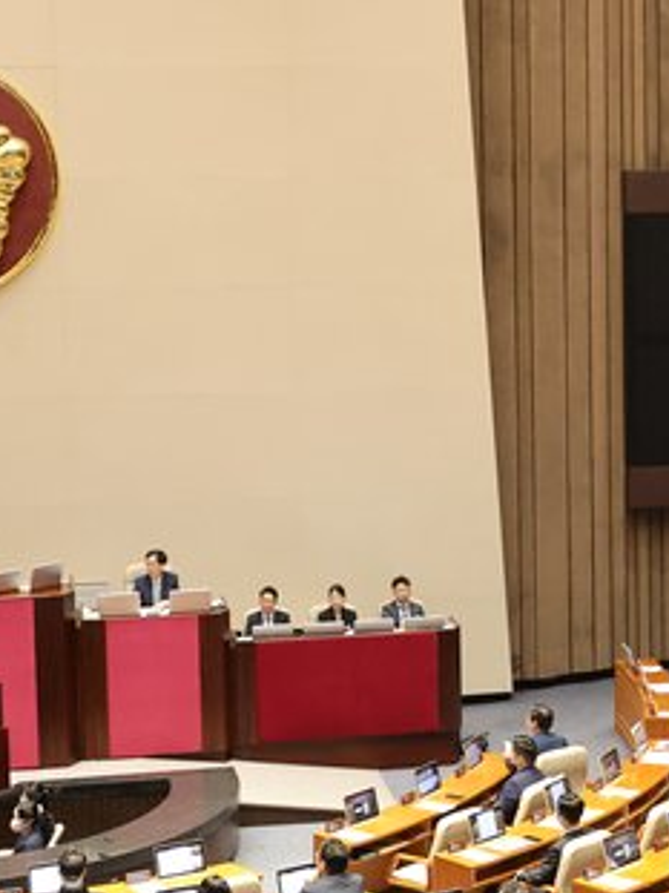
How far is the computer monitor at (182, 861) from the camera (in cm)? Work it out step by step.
Opposite edges: (154, 863), (204, 855)
True size ≈ 25.7 cm
Size in pixels = √((204 − 154)² + (863 − 855)²) = 51 px
Focal length ≈ 2230 px
Depth = focal length × true size / size in pixels = 2230 × 25.7 / 51 = 1123.7 cm
